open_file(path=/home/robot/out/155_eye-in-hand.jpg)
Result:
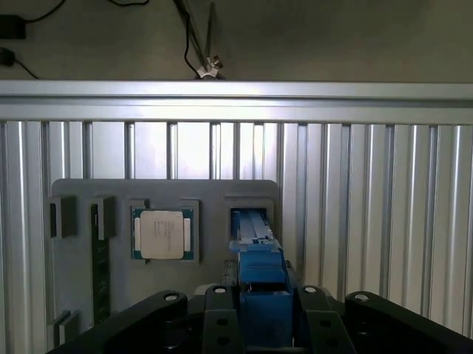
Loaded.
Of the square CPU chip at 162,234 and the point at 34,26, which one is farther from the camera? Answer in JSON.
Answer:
{"answer": "point at 34,26"}
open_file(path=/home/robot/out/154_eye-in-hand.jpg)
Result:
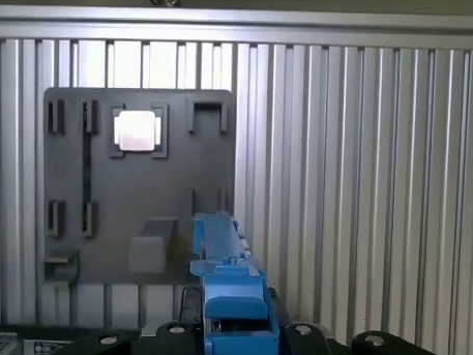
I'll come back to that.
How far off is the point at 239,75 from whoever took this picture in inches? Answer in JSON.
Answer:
{"answer_in": 17.7}
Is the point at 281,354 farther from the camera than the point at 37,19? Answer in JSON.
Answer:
{"answer": false}
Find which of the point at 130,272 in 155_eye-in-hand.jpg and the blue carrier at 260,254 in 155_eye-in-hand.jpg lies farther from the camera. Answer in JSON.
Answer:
{"answer": "point at 130,272 in 155_eye-in-hand.jpg"}
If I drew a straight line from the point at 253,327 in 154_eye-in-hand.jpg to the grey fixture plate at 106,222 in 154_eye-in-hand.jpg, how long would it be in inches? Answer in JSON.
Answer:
{"answer_in": 14.0}
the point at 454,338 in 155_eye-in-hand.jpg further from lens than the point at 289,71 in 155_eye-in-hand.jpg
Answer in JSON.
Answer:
{"answer": false}
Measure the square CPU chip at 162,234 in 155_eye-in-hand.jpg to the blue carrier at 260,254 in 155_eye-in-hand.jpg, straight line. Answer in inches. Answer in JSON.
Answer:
{"answer_in": 5.7}
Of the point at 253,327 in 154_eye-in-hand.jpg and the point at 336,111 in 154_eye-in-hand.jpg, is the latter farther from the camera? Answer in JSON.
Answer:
{"answer": true}
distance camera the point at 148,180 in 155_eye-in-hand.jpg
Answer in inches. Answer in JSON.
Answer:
{"answer_in": 10.3}
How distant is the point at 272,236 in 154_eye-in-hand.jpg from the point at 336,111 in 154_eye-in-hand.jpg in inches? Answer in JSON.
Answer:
{"answer_in": 6.2}
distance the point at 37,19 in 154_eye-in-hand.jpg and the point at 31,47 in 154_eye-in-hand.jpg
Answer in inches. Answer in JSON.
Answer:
{"answer_in": 1.3}
